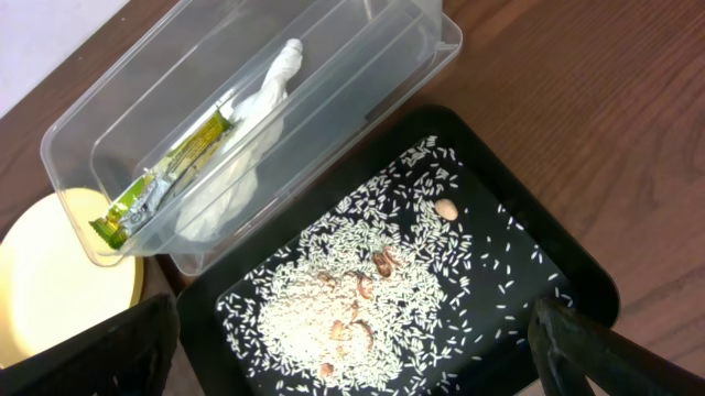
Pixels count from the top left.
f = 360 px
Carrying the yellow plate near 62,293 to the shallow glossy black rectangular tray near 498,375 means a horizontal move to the right in the frame.
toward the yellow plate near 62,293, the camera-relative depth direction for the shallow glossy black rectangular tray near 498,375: farther
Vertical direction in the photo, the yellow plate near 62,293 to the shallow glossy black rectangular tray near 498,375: down.
